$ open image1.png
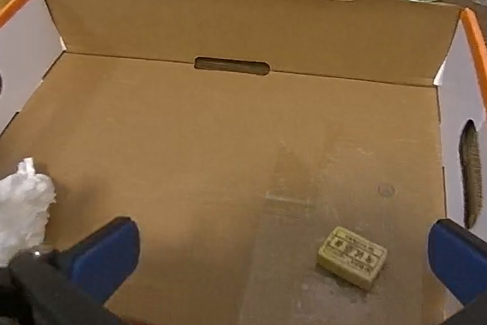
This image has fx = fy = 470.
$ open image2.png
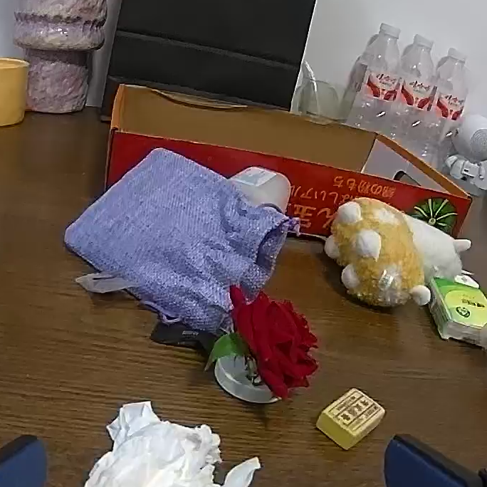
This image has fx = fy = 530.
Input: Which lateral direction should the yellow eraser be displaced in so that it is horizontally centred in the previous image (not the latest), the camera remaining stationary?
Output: left
